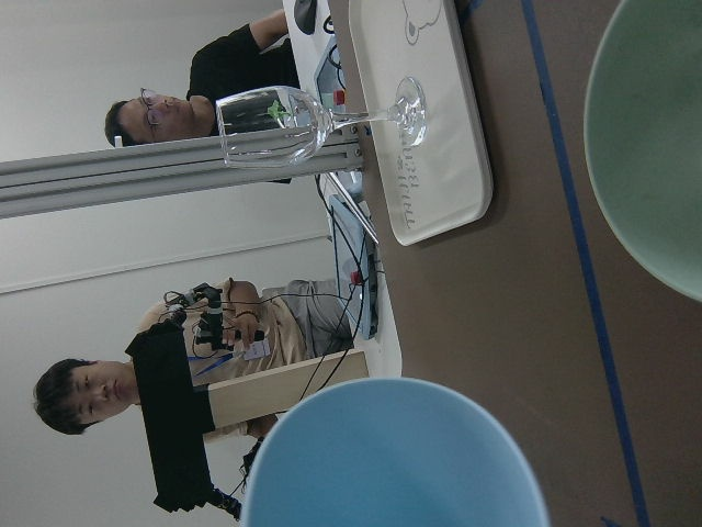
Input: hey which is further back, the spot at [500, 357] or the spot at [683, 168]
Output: the spot at [500, 357]
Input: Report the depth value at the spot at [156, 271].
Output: 245 cm
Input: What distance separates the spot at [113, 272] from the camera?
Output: 240 cm
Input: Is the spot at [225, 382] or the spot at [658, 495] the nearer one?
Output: the spot at [658, 495]
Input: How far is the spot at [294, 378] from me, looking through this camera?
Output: 126 cm
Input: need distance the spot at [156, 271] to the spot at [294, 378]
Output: 145 cm
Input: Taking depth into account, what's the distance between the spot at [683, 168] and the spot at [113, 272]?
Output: 251 cm
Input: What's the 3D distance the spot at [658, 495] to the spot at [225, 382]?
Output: 110 cm
